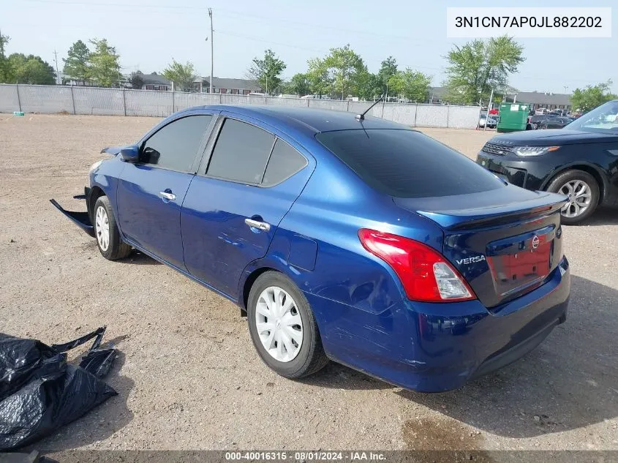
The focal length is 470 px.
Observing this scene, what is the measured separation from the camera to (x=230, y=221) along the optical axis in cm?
314

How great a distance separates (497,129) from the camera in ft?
117

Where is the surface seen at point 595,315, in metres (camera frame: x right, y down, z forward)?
(2.43, 0.71, 4.02)

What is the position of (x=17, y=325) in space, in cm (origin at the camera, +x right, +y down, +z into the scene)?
(-215, 70, 350)

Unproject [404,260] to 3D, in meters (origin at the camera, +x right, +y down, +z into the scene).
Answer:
(0.46, 0.14, 2.27)

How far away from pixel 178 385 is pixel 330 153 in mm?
1692

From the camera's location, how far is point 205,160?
3559 mm

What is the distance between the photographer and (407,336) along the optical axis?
226cm

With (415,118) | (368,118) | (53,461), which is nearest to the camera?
(53,461)

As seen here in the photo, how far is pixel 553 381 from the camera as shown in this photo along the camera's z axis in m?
3.09

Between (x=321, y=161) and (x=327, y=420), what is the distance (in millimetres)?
1485

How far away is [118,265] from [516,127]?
32667 mm

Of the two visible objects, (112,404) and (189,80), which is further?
(189,80)

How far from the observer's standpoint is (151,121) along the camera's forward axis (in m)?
31.3

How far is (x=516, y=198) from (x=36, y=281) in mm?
4071

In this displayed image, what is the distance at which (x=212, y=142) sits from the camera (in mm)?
3590

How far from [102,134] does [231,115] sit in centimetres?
1789

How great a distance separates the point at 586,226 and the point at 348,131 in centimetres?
544

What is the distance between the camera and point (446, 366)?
2.30 m

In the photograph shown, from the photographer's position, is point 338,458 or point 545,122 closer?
point 338,458

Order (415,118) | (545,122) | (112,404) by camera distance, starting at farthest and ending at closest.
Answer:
(415,118)
(545,122)
(112,404)

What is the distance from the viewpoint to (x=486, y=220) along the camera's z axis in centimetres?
237
